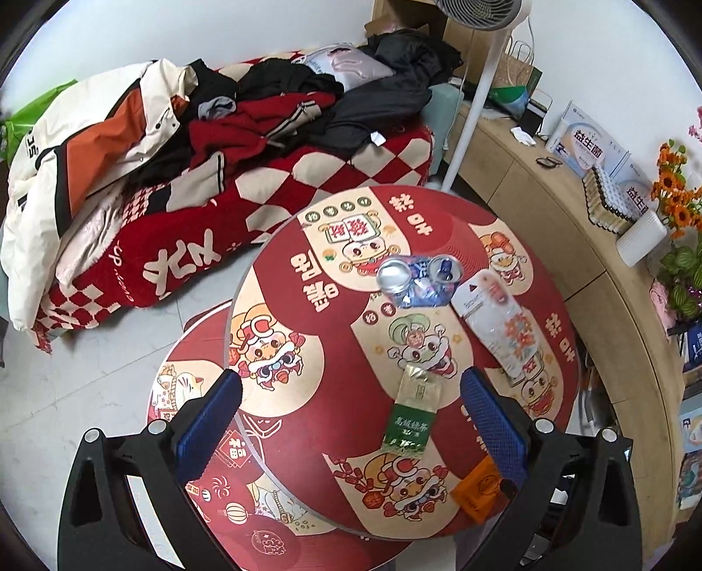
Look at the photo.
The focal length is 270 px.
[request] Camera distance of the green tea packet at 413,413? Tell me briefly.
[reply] I'd estimate 30.0 centimetres.
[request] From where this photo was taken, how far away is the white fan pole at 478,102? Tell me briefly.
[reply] About 63.5 centimetres from the camera.
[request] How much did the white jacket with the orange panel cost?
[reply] Can't tell from the photo.
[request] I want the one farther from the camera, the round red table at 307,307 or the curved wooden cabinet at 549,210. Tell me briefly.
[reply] Probably the curved wooden cabinet.
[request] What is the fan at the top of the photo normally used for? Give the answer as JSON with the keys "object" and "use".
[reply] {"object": "fan", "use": "moving air to cool people or a room"}
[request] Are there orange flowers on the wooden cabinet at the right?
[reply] Yes, there are.
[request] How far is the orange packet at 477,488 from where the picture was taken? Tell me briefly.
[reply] About 24.4 centimetres.
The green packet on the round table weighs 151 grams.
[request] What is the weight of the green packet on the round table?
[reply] 151 grams.
